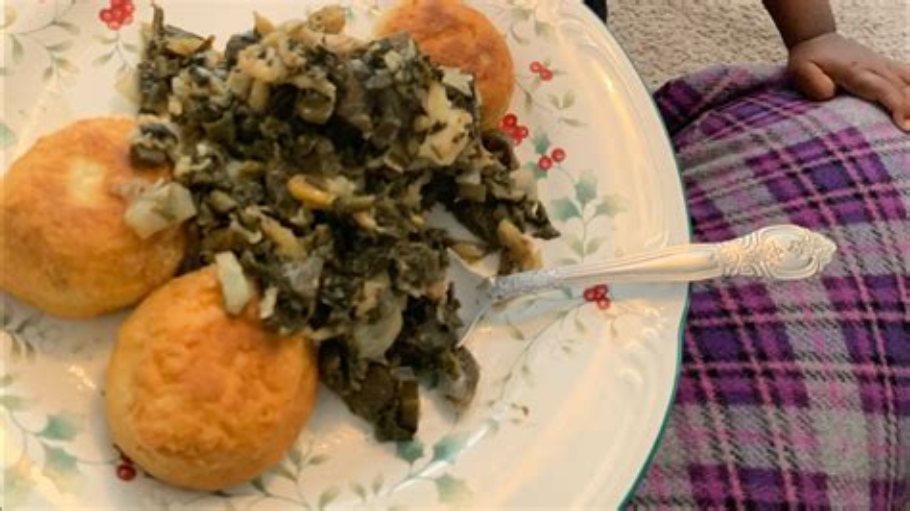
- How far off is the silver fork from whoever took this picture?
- ~550 mm
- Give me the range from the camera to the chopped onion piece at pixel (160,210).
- ~483 mm
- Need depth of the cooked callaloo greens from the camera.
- ~509 mm
